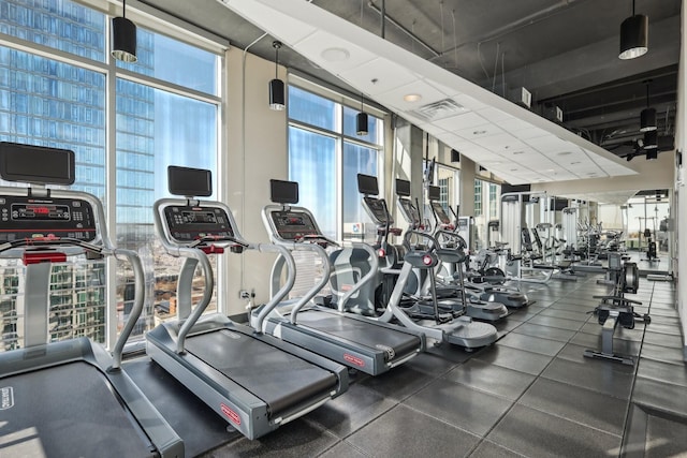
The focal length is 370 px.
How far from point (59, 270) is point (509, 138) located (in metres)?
6.99

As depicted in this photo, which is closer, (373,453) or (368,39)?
(373,453)

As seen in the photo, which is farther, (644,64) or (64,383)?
(644,64)

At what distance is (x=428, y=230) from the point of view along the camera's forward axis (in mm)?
5508

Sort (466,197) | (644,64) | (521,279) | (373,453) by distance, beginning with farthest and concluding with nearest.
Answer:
(466,197) > (521,279) > (644,64) > (373,453)

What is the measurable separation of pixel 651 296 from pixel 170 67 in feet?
28.4

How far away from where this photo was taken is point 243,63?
5.25 meters

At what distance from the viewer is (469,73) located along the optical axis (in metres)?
6.41

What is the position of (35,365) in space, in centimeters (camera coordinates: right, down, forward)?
(-214, 95, 254)

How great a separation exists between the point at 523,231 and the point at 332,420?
777 centimetres

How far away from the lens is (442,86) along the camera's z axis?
177 inches

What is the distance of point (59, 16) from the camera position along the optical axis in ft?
12.6

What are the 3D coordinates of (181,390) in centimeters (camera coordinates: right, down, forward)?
(-122, 123, 277)

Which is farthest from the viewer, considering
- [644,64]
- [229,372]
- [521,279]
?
[521,279]

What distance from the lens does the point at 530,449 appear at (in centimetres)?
209

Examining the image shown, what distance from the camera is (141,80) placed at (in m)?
4.37

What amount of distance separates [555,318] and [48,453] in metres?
5.38

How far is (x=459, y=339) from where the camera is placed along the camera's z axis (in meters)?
3.59

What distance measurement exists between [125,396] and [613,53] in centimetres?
716

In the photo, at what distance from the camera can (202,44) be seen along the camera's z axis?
491cm

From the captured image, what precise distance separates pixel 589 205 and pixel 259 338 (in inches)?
615

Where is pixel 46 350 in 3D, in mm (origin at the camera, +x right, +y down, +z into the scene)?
(-2190, 895, 2701)

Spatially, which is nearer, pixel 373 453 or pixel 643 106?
pixel 373 453
